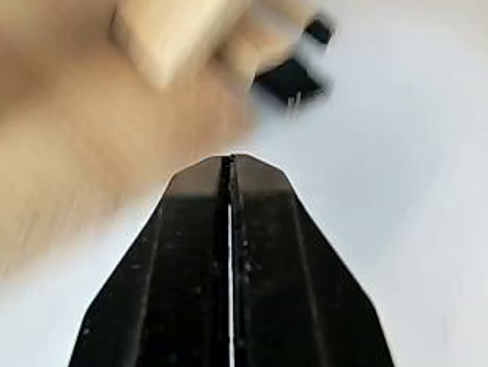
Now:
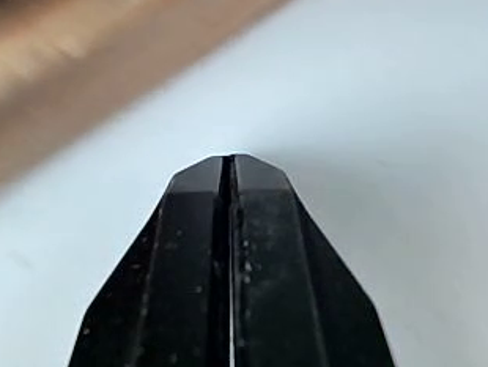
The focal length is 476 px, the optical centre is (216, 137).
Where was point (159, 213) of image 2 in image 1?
on the gripper
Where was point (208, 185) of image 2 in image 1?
on the gripper
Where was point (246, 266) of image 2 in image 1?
on the gripper
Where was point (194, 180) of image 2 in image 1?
on the gripper
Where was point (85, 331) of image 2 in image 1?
on the gripper
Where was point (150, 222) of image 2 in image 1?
on the gripper
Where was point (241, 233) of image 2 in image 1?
on the gripper
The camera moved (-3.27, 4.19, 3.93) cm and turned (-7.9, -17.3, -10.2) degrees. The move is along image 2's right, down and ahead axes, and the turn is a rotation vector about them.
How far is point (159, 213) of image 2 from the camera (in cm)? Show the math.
Same point in image 1: it moves with the camera, so can't triangulate
Depth ~ 7.2 cm
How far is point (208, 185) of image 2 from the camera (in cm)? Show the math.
Same point in image 1: it moves with the camera, so can't triangulate
Depth ~ 7.7 cm
